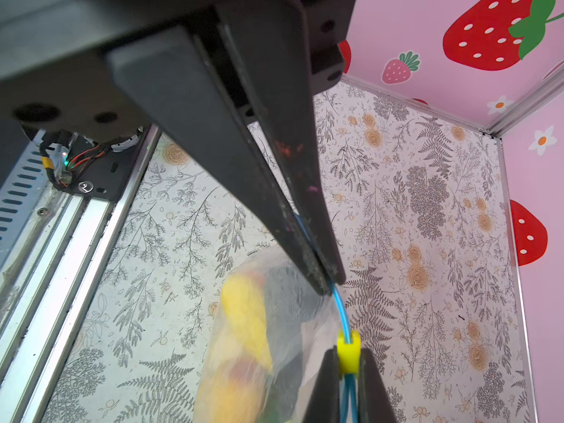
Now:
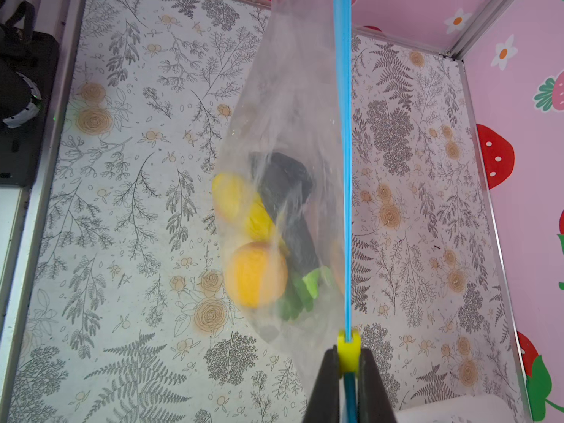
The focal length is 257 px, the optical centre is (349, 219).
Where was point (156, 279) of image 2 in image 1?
[197, 302]
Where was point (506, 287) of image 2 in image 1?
[530, 374]
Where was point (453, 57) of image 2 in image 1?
[492, 135]
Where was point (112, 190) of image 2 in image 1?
[178, 214]
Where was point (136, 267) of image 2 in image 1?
[183, 287]
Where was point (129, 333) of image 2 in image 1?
[164, 349]
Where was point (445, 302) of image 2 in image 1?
[464, 378]
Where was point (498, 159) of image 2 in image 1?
[530, 237]
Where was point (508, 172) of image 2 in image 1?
[540, 253]
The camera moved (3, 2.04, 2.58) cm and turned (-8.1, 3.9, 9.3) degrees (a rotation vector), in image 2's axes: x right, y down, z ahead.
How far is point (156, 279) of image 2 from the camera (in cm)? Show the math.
Match in image 1: (197, 302)
Lens distortion: small
With the camera's turn undone = (197, 302) rotated by (8.1, -3.9, -9.3) degrees = (192, 291)
Parallax in x = 192 - 156 = 36 px
Pixels from centre = 192 - 349 = -157 px
Depth = (focal length * move right - pixels from centre * move ahead) / parallax = (257 * 3 - (-157) * 2.58) / 36 = (771 - (-405.06)) / 36 = 1176.06 / 36 = 32.7 cm
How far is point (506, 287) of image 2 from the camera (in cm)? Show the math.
Match in image 1: (530, 374)
Lens distortion: small, but non-square pixels can throw off triangulation
Depth by eye ~ 52.6 cm
